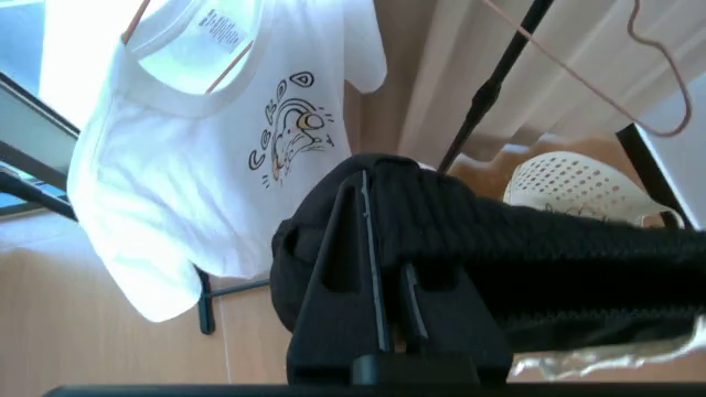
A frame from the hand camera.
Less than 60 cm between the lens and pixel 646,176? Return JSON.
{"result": false}
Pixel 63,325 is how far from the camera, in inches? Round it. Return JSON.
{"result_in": 48}
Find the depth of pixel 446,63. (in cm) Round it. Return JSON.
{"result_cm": 85}
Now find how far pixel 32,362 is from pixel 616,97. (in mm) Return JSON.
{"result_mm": 2113}
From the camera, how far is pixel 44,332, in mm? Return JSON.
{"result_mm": 1214}
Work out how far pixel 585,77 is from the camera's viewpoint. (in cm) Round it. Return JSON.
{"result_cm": 98}
